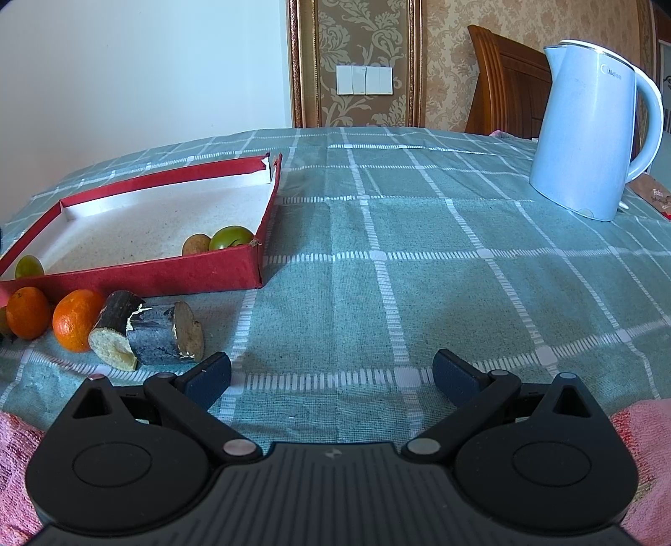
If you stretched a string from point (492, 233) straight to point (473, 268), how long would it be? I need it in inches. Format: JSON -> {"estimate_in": 2.6}
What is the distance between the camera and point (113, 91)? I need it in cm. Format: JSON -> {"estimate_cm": 62.0}
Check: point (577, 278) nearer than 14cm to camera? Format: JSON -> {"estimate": false}
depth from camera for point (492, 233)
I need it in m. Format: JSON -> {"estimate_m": 0.262}
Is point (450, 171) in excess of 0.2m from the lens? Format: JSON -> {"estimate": true}
